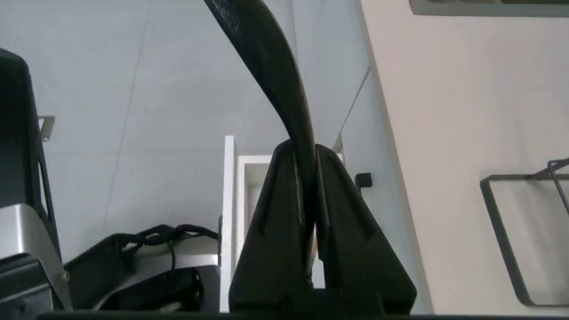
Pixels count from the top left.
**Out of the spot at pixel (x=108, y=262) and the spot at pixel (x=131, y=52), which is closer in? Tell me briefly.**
That's the spot at pixel (x=108, y=262).

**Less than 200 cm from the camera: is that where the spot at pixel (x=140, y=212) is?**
Yes.

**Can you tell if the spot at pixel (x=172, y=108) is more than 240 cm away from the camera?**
No.

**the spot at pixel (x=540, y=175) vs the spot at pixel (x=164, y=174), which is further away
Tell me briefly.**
The spot at pixel (x=164, y=174), it's more distant.

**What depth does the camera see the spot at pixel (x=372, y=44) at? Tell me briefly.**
It's about 39.7 cm away.

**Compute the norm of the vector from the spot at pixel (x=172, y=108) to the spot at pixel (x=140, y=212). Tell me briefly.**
About 47.2 cm.

